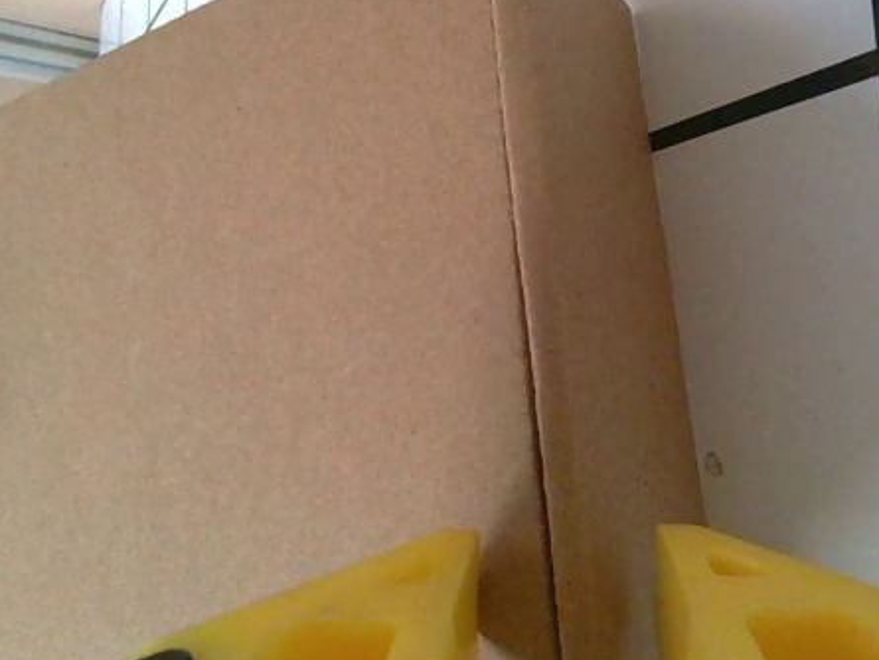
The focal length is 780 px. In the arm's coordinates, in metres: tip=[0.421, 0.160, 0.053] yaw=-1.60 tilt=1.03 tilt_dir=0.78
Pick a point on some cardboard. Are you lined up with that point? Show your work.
Cardboard: at (305, 293)
Going straight down, the gripper lands at: (569, 569)
Offset right in the picture ≈ -0.035 m
Offset up in the picture ≈ 0.037 m
Picture right, in the arm's axes = (cos(yaw), sin(yaw)) = (cos(-1.60), sin(-1.60)) = (-0.029, -1.000)
Picture up, in the arm's axes = (-sin(yaw), cos(yaw)) = (1.000, -0.029)
Move = offset right × picture right + offset up × picture up = -0.035 × (-0.029, -1.000) + 0.037 × (1.000, -0.029) = (0.038, 0.034) m
New position = tip + move = (0.421, 0.160) + (0.038, 0.034) = (0.459, 0.194) m
Length of the move = √(0.038² + 0.034²) = 0.051 m
Lined up (within 0.02 m)? 0.051 ≥ 0.02, so no
